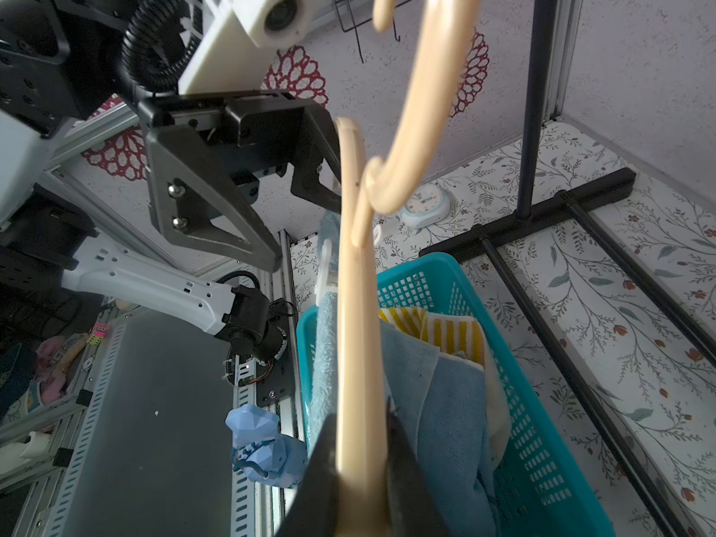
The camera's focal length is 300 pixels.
What's nearer the camera in this picture, the surface at (660, 491) or the surface at (431, 151)?
Answer: The surface at (431, 151).
Distance between the surface at (660, 491) and the surface at (29, 387) please
Answer: ~166.3 centimeters.
Does the gap between the lens and the surface at (465, 117) exceed 33 centimeters? (yes/no)
Answer: Yes.
So how far away from us is the surface at (191, 380) in this picture?
Answer: ~62.8 centimeters.
Guess how far the surface at (29, 387) is from the lens.
Answer: ~107.6 centimeters.
Please report the distance between the lens and the surface at (341, 355).
Answer: ~8.5 centimeters.
Find the depth of the surface at (22, 476).
Answer: ~61.8 centimeters.
